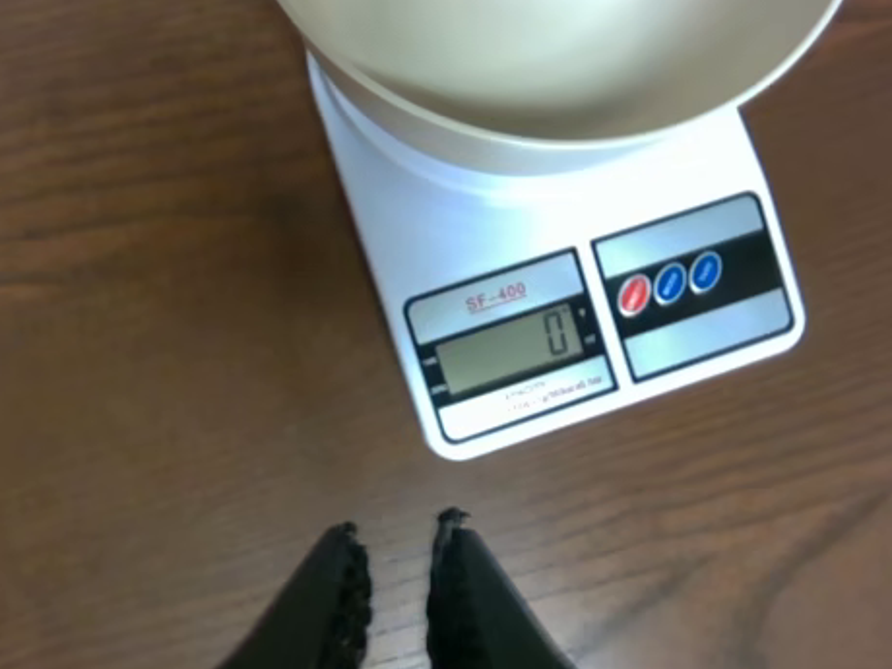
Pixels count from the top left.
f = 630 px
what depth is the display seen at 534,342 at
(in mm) 230 millimetres
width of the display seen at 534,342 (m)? 0.019 metres
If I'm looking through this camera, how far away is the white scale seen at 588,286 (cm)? 23.1 centimetres
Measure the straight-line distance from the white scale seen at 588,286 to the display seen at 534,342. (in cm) 2.9 centimetres
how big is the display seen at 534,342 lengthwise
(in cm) 5.1 centimetres
